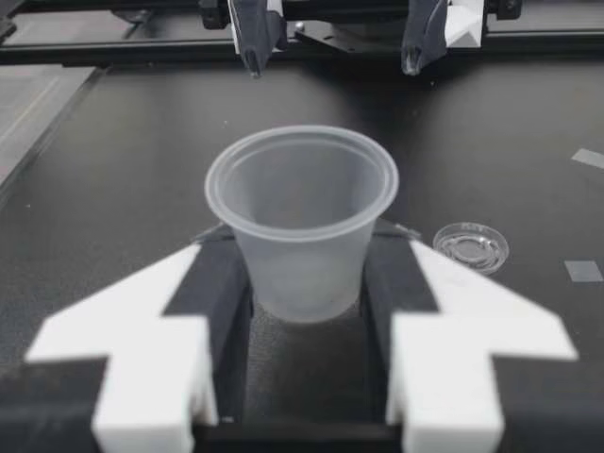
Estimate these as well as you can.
1. What's the range from the camera to the round lid located at (470, 247) (m)?
0.359
2. Work out which of the surface at (486, 209) and the surface at (34, 54) is closer to the camera.
surface at (486, 209)
3. How far does the camera sit from the surface at (283, 90) (m)?
0.545
4. Could you estimate how far the surface at (368, 121) is from the camera (m)?
0.488
5. Looking at this photo, what's the depth of the surface at (107, 260) (m)?
0.379
